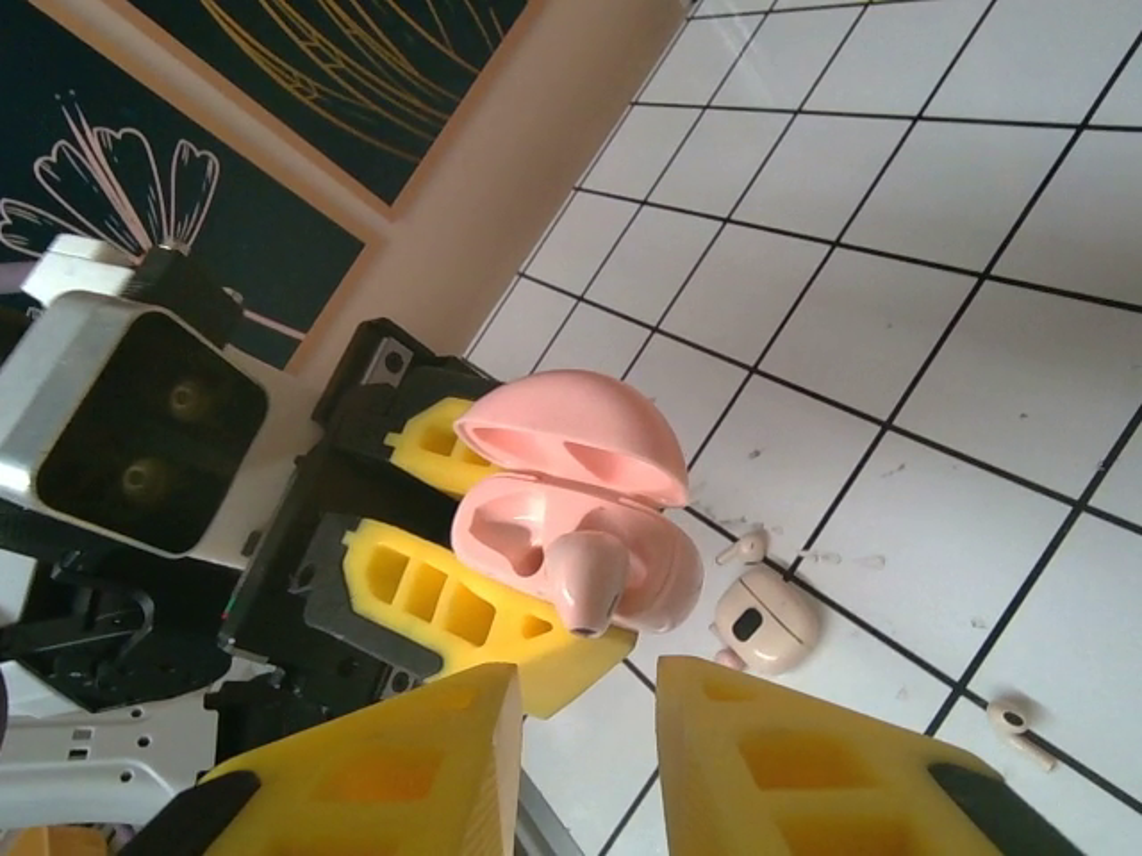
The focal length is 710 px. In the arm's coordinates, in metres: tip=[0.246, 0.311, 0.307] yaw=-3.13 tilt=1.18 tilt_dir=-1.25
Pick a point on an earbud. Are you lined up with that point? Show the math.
Earbud: at (1005, 714)
Spot straight below the gripper: (1019, 843)
Gap right in the picture ≈ 0.012 m
Gap up in the picture ≈ 0.047 m
Picture right, in the arm's axes = (cos(yaw), sin(yaw)) = (cos(-3.13), sin(-3.13)) = (-1.000, -0.012)
Picture up, in the arm's axes = (-sin(yaw), cos(yaw)) = (0.012, -1.000)
Move = gap right × picture right + gap up × picture up = 0.012 × (-1.000, -0.012) + 0.047 × (0.012, -1.000) = (-0.011, -0.047) m
Goal = tip + move = (0.246, 0.311) + (-0.011, -0.047) = (0.235, 0.264) m
Distance to move = √((-0.011)² + (-0.047)²) = 0.048 m
Lined up (within 0.02 m)? 0.048 ≥ 0.02, so no
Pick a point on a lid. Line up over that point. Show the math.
Lid: at (573, 427)
Spot straight below the gripper: (1019, 843)
Gap right in the picture ≈ -0.001 m
Gap up in the picture ≈ 0.044 m
Picture right, in the arm's axes = (cos(yaw), sin(yaw)) = (cos(-3.13), sin(-3.13)) = (-1.000, -0.012)
Picture up, in the arm's axes = (-sin(yaw), cos(yaw)) = (0.012, -1.000)
Move = gap right × picture right + gap up × picture up = -0.001 × (-1.000, -0.012) + 0.044 × (0.012, -1.000) = (0.002, -0.044) m
Goal = tip + move = (0.246, 0.311) + (0.002, -0.044) = (0.248, 0.267) m
Distance to move = √(0.002² + (-0.044)²) = 0.044 m
Lined up before moving (within 0.02 m)? 0.044 ≥ 0.02, so no
